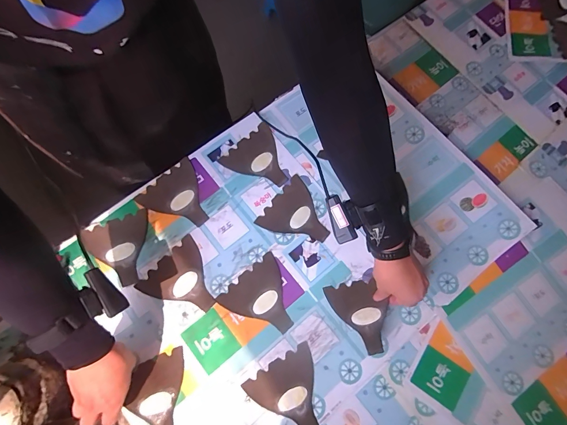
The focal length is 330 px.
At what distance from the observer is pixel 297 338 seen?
1.836ft

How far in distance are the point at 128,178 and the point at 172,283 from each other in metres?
0.27

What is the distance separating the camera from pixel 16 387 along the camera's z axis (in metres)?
0.43

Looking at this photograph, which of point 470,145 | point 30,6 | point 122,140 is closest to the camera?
point 30,6

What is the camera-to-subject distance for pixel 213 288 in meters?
0.58

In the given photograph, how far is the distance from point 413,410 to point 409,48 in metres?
0.77

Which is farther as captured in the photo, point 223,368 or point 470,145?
point 470,145

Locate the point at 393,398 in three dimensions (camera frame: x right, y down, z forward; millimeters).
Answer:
(186, 312, 540)

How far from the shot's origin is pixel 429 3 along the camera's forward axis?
2.647 feet

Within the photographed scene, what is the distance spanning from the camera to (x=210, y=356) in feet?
1.81

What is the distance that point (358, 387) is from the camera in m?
0.54

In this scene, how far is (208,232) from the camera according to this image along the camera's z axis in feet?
2.00

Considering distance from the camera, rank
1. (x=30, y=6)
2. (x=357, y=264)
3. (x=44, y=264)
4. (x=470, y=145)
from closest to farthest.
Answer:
(x=30, y=6), (x=44, y=264), (x=357, y=264), (x=470, y=145)

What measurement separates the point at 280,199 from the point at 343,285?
0.659 feet

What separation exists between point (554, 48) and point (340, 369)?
35.57 inches

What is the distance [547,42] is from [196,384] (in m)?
1.07

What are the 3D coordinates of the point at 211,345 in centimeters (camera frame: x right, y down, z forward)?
(-12.2, 22.6, 55.6)

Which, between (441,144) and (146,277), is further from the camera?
(441,144)

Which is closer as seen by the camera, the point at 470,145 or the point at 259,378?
the point at 259,378

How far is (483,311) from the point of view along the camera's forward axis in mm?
581

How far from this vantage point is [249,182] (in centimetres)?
64.4

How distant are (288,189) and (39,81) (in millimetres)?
405

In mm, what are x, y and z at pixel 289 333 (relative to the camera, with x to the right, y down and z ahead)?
(11, 210, 562)
